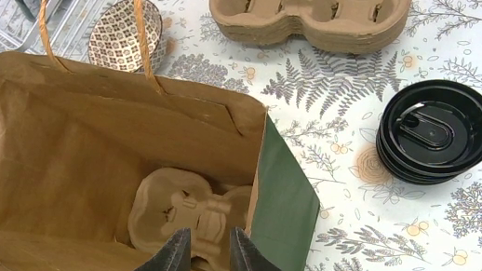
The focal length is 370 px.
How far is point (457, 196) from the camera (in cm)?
36.1
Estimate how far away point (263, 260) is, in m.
0.11
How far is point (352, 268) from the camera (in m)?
0.38
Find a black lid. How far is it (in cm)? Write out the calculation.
Position in the image: (438, 126)
Opposite edges: (410, 86), (458, 173)
Span in pixels = √((458 - 410)² + (173 - 86)²) = 99 px
Real span ≈ 8.9 cm
Depth = focal length × real span / span in pixels = 370 × 8.9 / 99 = 33.3 cm
